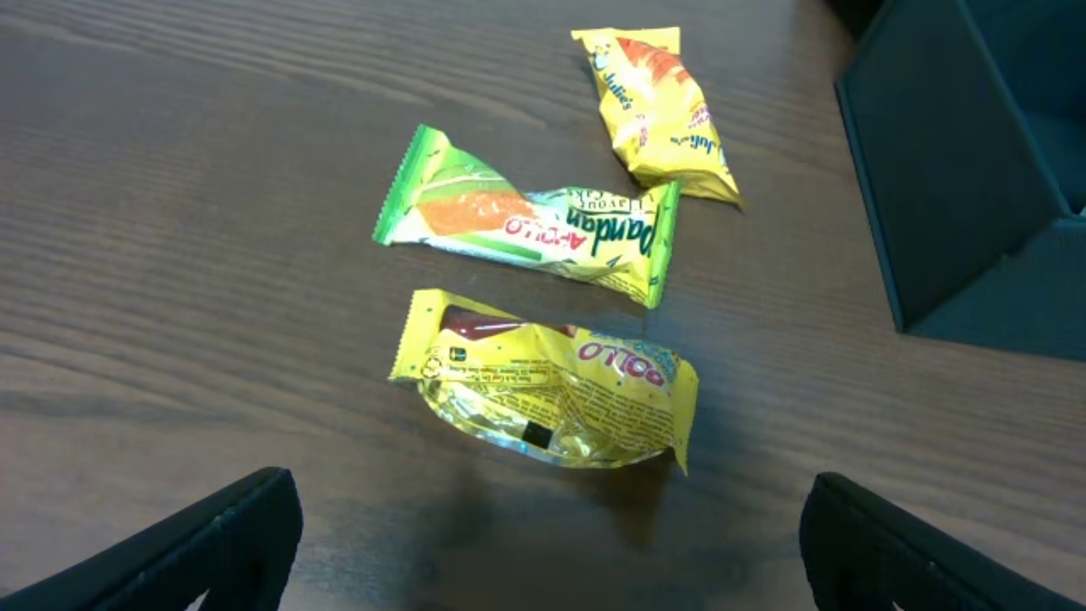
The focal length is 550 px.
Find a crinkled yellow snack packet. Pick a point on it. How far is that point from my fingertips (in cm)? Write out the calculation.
Where the fingertips would meet: pixel (541, 501), depth ≈ 9.5 cm
Crinkled yellow snack packet: pixel (574, 396), depth ≈ 18.4 cm
Ahead = object depth - fingertip depth = 18.4 - 9.5 = 8.9 cm
Right of the fingertips ≈ 1.0 cm
Down from the fingertips ≈ -0.4 cm
Distance = √(ahead² + right² + down²) = √(8.9² + 1.0² + (-0.4)²) = 9.0 cm
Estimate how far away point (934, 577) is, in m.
0.064
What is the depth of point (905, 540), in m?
0.069
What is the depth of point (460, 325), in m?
0.198
